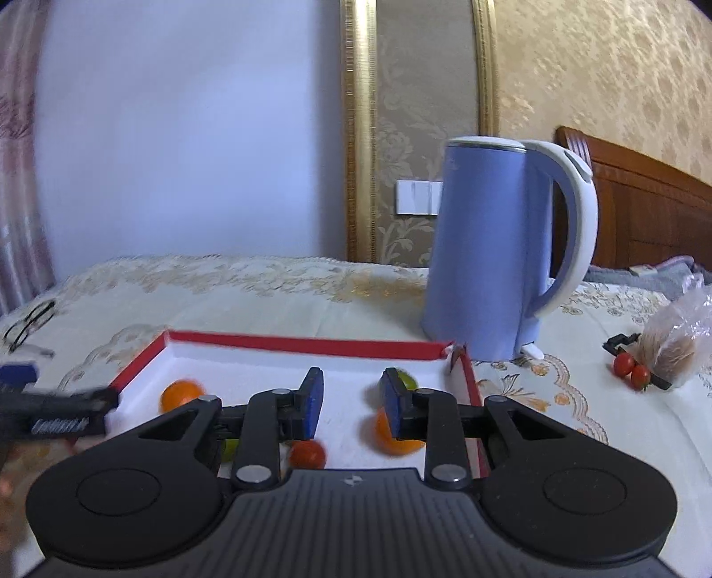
(1) Range to the blue kettle at (x=494, y=254)? Tell me briefly.
Solution: Depth: 299 millimetres.
(2) I need the actual distance from the blue kettle at (x=494, y=254) to the tray at (x=307, y=343), not the on-screen one. Tell me briefly.
Solution: I'd say 201 millimetres.
(3) farther from camera: the tray at (x=307, y=343) or the red tomato at (x=307, y=454)? Tell me briefly.
Solution: The tray is deeper.
(4) Distance, the spot at pixel (x=97, y=419) to the red tomato at (x=307, y=454)? Tell me briefly.
Solution: Somewhere around 139 millimetres.
(5) How much distance separates the camera from the spot at pixel (x=374, y=547)? Tell me briefly.
Solution: Roughly 39 millimetres.
